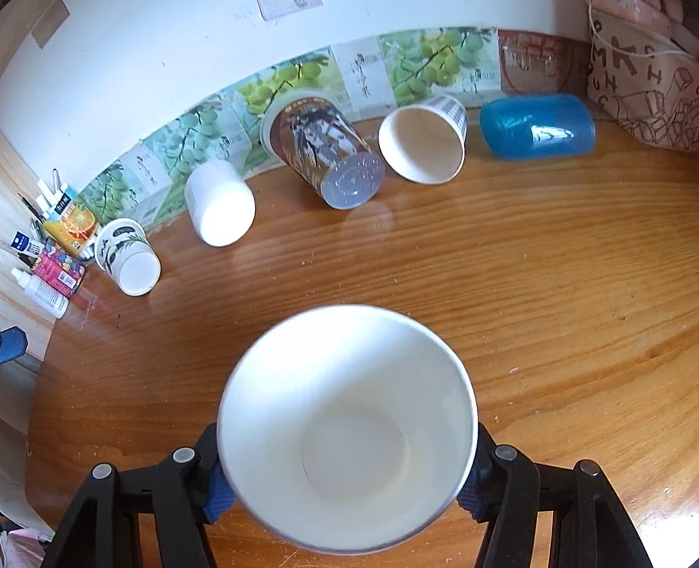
Input: Camera distance of the white paper cup located at (347, 429)? Give it in centimeters.
Output: The depth is 8.9 centimetres.
Input: From the camera's viewpoint, is the desk located at (565, 310) closer in than the spot at pixel (355, 138)? Write 1 for yes and 0 for no.
Output: 1
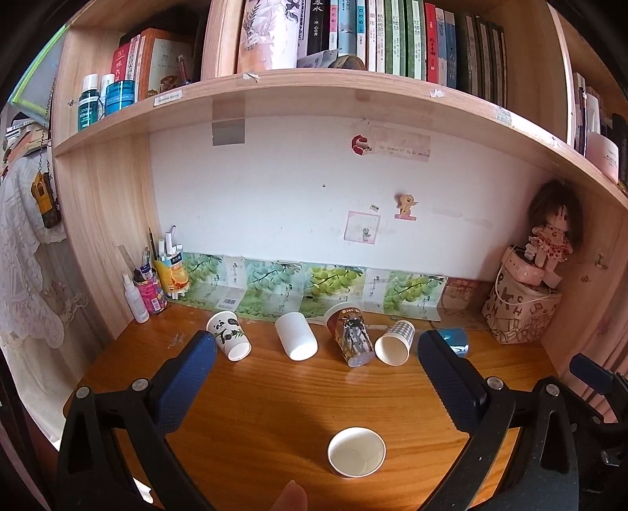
Input: Camera distance of the panda cup located at (229, 335)? Give it in centimeters.
Output: The depth is 42.6 centimetres.
Input: From the camera's viewpoint, is the white paper cup located at (356, 457) closer in than the checked cup located at (395, 342)? Write 1 for yes and 0 for no.
Output: 1
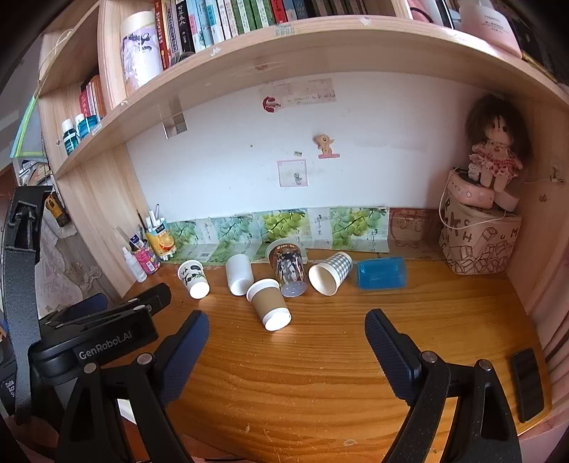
Input: Camera distance of the brown cup located at (269, 303)? Give it in centimeters.
Output: The depth is 39.5 centimetres.
Input: From the camera's viewpoint, is the spot at pixel (376, 421) closer in than the spot at pixel (251, 256)? Write 1 for yes and 0 for no.
Output: 1
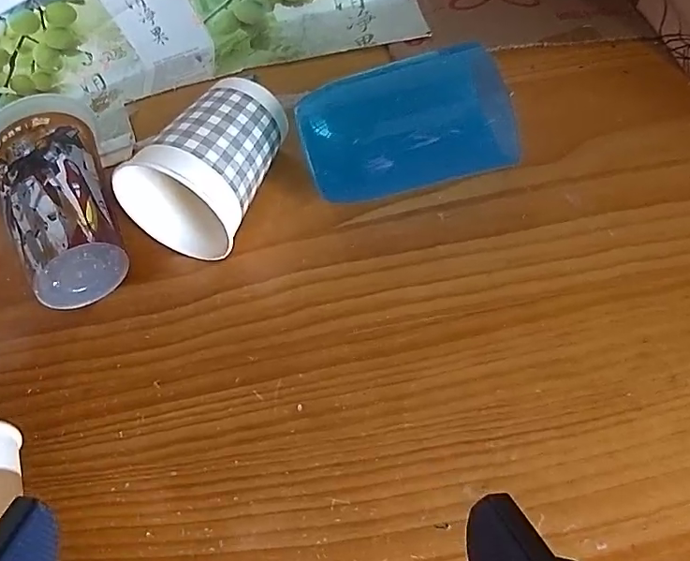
Input: Camera distance of the spot at pixel (180, 22)? Give it in centimeters.
Output: The depth is 39.1 centimetres.
